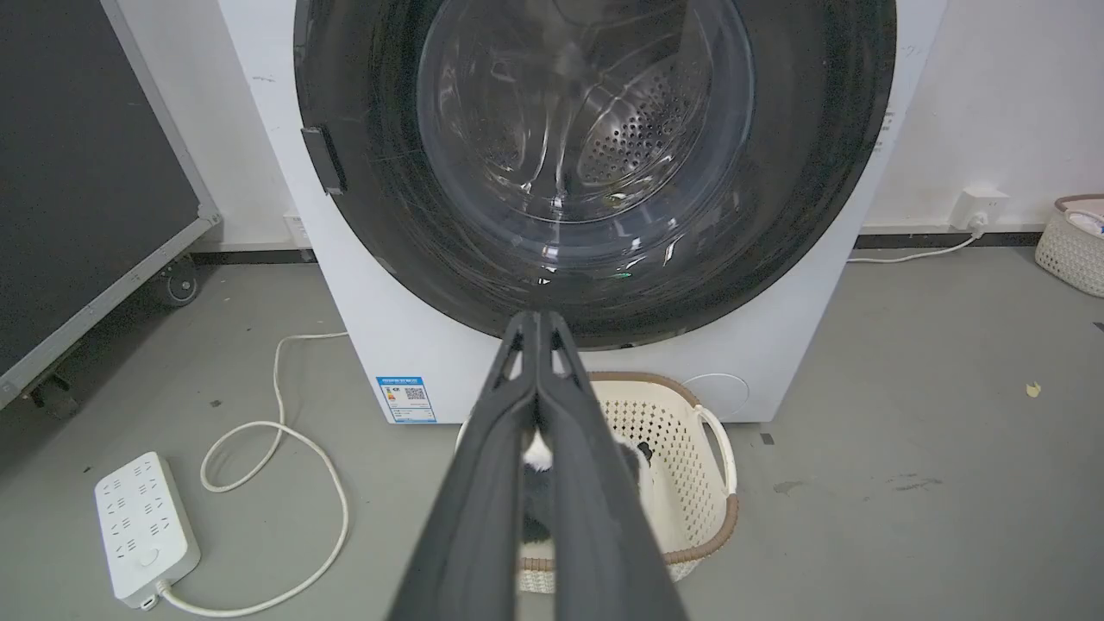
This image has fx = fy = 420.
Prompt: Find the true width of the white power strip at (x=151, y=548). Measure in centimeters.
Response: My estimate is 11.4 centimeters.

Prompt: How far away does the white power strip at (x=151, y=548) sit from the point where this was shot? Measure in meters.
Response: Its depth is about 0.547 meters.

